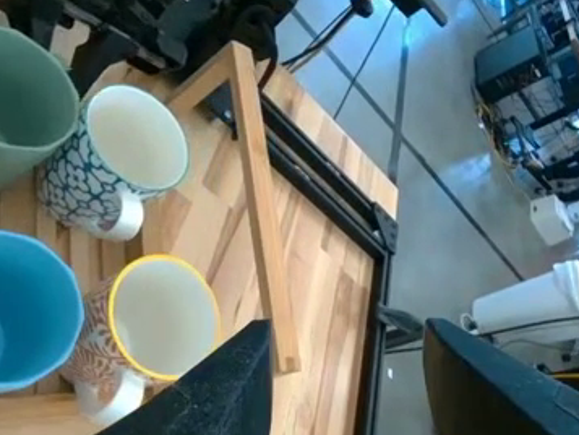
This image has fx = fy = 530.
Which one is closer to the lens, the surface at (378, 52) or the surface at (150, 379), in this image?
Options: the surface at (150, 379) | the surface at (378, 52)
the surface at (150, 379)
Which one is closer to the lens, the surface at (198, 163) or the surface at (422, 184), in this image?
Options: the surface at (198, 163) | the surface at (422, 184)
the surface at (198, 163)
Which one is closer to the lens, the surface at (536, 265) or the surface at (33, 417), in this image?
Options: the surface at (33, 417) | the surface at (536, 265)
the surface at (33, 417)
